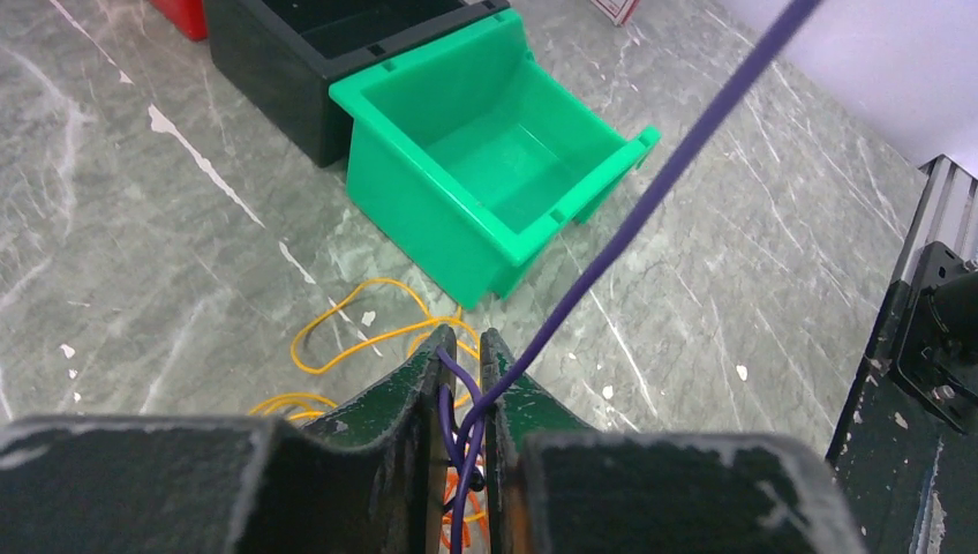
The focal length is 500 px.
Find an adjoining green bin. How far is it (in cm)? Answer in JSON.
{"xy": [487, 158], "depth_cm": 34.3}
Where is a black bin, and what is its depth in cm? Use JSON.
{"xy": [290, 45], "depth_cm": 22.7}
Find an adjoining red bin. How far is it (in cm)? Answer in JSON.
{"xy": [195, 29], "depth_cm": 30.3}
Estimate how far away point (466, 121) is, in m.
0.345
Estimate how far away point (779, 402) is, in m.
0.326
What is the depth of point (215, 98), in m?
0.297
